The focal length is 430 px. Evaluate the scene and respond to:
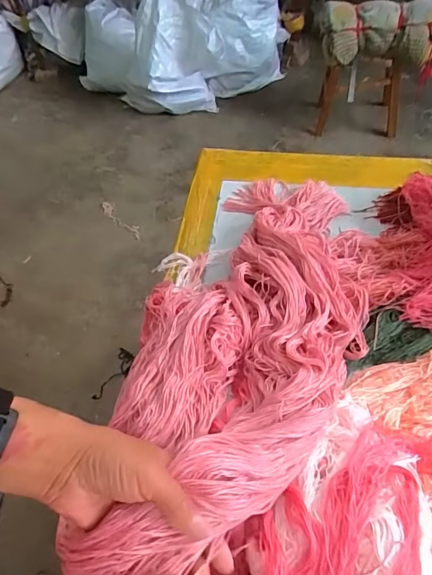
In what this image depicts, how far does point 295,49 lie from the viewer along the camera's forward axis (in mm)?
2168

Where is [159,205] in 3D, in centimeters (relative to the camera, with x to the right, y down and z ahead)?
(-21.8, -31.7, 167.4)

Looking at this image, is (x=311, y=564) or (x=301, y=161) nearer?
(x=311, y=564)

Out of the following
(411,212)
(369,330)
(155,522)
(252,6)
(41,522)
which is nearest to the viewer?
(155,522)

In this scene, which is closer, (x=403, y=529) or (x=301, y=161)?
(x=403, y=529)

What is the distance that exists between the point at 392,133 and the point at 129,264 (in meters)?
1.22

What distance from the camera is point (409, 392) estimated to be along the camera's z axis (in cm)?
45.4

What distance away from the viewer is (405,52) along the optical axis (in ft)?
4.92

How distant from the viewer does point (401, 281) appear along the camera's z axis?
1.679 ft

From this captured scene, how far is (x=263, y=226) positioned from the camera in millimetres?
580

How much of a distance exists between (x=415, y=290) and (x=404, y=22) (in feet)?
4.58

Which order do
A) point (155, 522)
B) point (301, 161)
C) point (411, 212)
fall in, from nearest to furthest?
1. point (155, 522)
2. point (411, 212)
3. point (301, 161)

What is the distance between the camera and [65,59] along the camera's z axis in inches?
83.57

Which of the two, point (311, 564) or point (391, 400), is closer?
point (311, 564)

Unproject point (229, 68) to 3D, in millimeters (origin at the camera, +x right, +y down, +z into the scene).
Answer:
(59, -989, 1948)

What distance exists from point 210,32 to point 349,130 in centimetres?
67.8

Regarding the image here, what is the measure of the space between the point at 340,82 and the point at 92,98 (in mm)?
1196

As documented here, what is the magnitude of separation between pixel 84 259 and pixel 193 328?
1.18 m

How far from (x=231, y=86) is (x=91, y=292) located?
4.024ft

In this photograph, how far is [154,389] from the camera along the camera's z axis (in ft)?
1.47

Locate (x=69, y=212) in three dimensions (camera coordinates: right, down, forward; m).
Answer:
(-0.564, -0.289, 1.670)

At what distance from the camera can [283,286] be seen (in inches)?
19.43

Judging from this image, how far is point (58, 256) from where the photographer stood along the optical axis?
1622 millimetres
